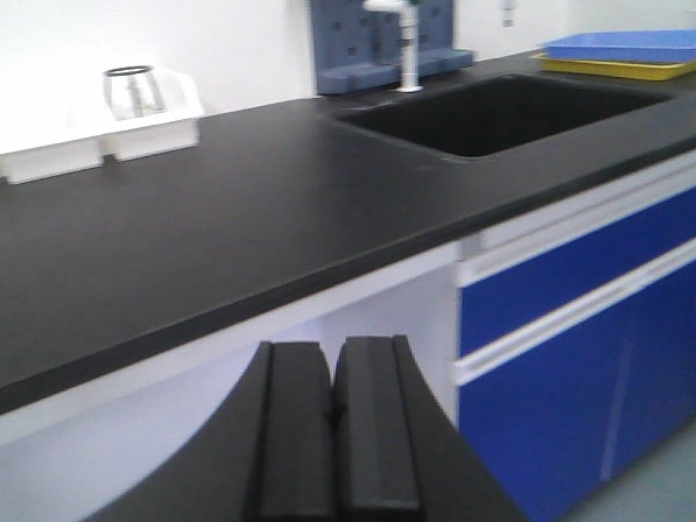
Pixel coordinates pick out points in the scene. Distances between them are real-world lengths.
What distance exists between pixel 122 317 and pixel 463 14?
1.254 m

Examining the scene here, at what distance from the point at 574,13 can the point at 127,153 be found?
130.2cm

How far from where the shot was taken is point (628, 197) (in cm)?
82.9

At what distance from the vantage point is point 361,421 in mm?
94

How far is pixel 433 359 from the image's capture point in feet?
2.377

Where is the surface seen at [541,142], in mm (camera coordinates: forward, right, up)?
(846, 282, 173)

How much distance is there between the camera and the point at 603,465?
1.115m

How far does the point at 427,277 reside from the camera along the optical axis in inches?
25.97

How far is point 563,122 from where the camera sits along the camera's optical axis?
1211mm

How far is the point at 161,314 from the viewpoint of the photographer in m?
0.479

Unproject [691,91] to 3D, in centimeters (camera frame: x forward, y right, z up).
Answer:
(105.2, 61.9, 30.6)

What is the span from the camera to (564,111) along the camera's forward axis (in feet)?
3.950

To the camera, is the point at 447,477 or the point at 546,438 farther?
the point at 546,438

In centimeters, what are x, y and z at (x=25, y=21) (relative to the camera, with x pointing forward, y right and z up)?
(94.1, -54.3, 40.3)

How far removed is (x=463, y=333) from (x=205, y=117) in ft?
2.371

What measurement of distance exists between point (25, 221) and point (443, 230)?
0.503 m

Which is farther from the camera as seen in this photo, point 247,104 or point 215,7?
point 247,104

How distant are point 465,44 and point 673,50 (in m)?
0.508

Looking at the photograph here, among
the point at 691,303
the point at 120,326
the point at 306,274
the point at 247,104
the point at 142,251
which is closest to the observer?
the point at 120,326

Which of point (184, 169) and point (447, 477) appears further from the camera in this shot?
point (184, 169)

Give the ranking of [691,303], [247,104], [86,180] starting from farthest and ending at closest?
1. [247,104]
2. [691,303]
3. [86,180]

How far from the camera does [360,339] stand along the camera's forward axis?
12.0 cm

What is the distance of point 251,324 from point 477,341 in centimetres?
35.9
